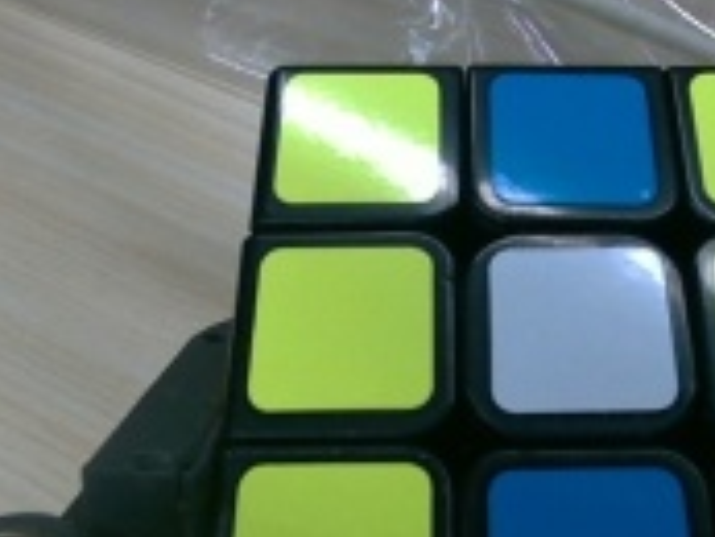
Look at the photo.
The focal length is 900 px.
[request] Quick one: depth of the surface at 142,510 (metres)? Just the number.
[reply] 0.065
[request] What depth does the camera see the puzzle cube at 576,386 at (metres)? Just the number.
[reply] 0.062
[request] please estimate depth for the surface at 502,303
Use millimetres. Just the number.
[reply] 65
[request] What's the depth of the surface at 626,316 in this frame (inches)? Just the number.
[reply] 2.5
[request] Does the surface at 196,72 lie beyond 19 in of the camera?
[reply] No
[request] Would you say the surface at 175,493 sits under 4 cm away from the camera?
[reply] No
